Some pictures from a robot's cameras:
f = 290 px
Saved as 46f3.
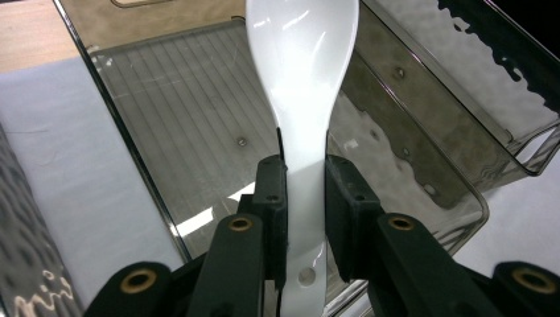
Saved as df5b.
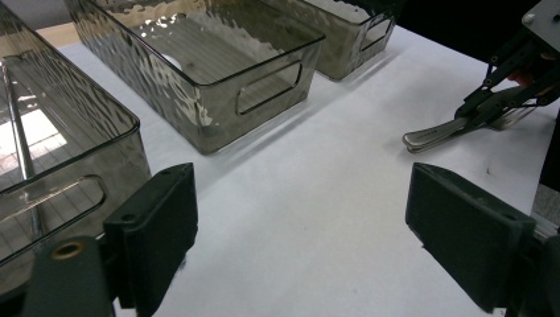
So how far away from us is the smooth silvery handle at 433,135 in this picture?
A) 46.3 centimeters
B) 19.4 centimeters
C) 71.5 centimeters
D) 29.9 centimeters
D

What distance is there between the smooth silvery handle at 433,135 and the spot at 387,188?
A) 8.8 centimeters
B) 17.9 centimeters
A

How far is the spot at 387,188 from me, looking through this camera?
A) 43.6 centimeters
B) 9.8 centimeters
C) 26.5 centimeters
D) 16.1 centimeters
C

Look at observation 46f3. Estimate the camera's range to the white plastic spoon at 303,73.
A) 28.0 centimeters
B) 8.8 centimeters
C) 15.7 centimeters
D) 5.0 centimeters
B

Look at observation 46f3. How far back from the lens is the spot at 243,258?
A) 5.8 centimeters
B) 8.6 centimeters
A

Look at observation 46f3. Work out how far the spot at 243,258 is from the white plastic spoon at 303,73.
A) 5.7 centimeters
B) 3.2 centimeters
A

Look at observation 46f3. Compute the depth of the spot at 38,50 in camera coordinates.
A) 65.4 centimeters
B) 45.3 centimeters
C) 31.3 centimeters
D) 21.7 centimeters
D

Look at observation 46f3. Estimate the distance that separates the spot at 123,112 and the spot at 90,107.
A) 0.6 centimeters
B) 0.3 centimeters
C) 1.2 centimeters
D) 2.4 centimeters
D

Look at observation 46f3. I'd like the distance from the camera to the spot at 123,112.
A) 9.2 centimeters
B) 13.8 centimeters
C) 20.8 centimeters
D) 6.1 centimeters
C

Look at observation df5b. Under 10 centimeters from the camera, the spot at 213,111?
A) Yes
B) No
B

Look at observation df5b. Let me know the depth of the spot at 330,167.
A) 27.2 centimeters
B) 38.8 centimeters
A

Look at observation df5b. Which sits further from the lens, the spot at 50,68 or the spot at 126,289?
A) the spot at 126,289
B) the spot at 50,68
B

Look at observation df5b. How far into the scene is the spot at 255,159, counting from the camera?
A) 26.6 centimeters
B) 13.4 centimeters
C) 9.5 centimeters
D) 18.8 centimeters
A

